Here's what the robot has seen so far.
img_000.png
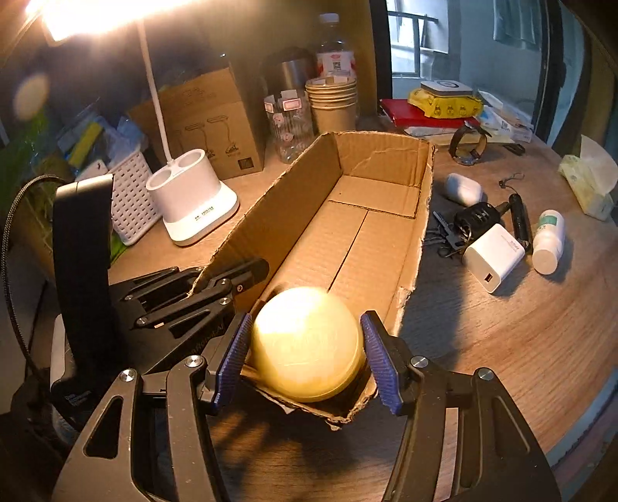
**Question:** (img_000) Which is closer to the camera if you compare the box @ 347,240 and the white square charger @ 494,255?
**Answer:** white square charger

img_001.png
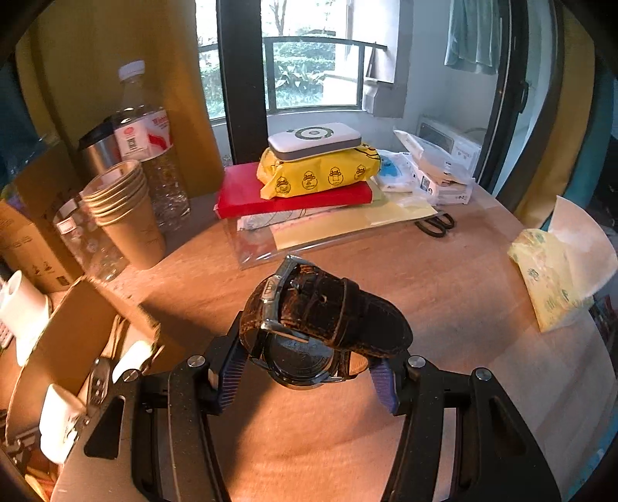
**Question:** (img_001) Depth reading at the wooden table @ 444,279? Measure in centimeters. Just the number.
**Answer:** 21.4

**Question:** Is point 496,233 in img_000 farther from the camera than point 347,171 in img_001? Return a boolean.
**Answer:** false

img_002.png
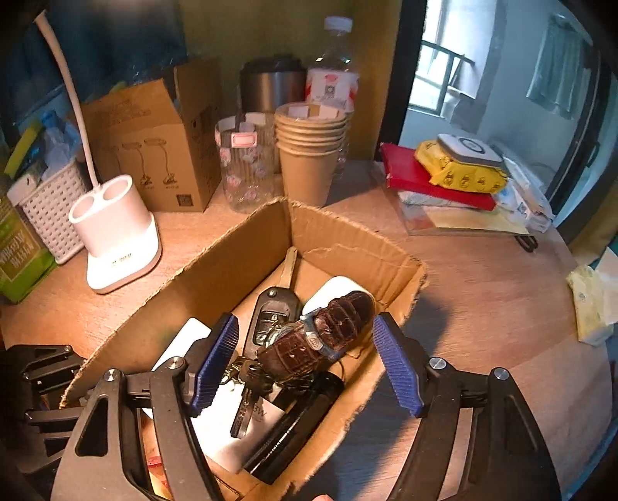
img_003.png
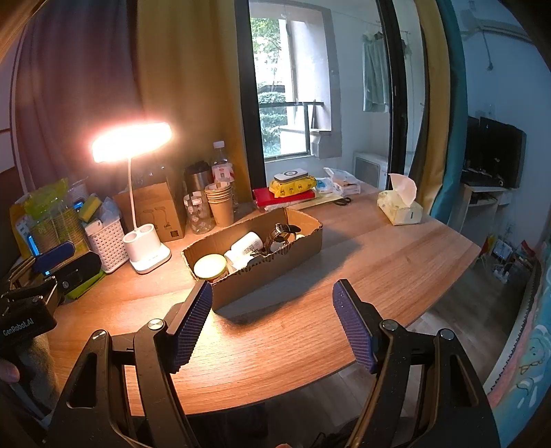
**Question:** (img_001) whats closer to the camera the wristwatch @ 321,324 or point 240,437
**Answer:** wristwatch @ 321,324

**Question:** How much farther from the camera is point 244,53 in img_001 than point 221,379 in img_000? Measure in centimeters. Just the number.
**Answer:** 20.3

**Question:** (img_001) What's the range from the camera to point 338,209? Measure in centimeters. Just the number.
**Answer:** 28.4

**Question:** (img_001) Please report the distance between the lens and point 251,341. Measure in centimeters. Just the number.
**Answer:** 8.5

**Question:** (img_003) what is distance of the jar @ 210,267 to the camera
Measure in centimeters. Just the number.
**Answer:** 33.5

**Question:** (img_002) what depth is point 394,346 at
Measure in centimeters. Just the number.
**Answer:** 8.9

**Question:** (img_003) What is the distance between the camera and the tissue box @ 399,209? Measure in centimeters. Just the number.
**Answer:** 47.1

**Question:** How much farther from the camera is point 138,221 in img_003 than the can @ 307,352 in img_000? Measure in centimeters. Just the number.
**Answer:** 39.2

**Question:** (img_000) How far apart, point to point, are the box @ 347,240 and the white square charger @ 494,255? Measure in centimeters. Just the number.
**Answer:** 14.7

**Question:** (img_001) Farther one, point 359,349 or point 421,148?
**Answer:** point 421,148

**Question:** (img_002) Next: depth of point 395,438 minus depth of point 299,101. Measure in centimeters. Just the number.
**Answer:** -12.4

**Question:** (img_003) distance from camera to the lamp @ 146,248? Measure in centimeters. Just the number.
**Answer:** 45.8

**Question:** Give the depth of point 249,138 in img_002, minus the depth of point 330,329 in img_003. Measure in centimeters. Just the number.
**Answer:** -8.7

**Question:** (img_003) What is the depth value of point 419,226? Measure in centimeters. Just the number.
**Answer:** 47.4

